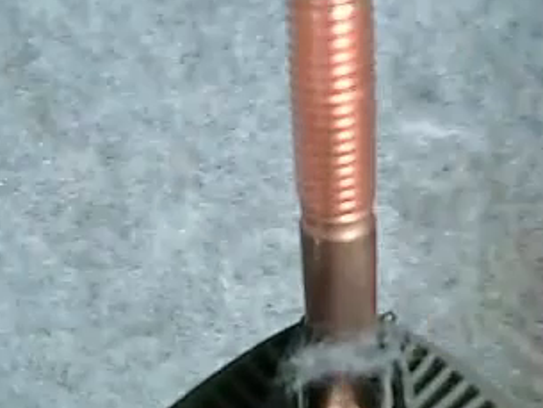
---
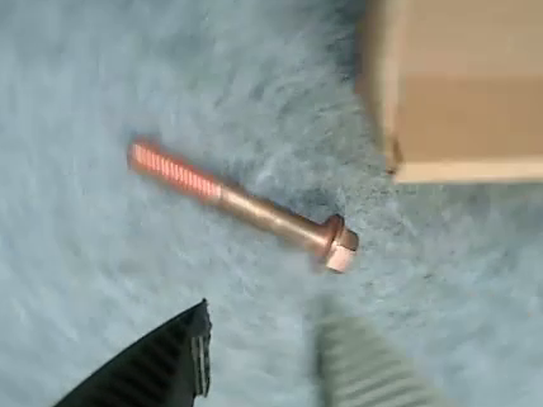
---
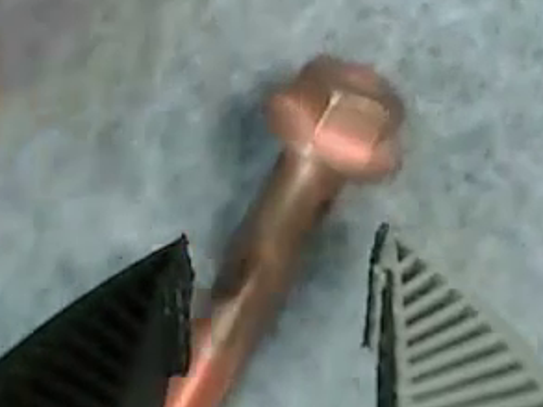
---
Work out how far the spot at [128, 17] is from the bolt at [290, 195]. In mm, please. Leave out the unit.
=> 37
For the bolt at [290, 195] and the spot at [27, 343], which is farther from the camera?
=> bolt at [290, 195]
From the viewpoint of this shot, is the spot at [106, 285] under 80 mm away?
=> no
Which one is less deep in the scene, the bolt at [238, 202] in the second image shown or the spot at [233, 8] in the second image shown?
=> spot at [233, 8] in the second image shown
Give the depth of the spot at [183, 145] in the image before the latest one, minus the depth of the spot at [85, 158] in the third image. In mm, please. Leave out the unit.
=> 46
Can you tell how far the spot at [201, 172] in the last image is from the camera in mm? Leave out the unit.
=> 133
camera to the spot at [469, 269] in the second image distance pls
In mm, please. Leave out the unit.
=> 193
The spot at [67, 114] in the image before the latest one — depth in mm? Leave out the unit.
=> 173
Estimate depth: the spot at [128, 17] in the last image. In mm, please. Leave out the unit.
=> 120
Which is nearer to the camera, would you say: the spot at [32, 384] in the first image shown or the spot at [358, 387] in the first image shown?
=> spot at [358, 387] in the first image shown
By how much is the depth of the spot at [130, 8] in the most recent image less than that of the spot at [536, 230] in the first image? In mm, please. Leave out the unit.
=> 54
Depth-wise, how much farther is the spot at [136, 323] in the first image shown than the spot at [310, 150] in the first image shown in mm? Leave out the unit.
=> 110
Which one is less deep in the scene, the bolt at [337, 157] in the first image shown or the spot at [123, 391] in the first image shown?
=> bolt at [337, 157] in the first image shown
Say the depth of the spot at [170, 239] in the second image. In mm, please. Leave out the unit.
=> 192
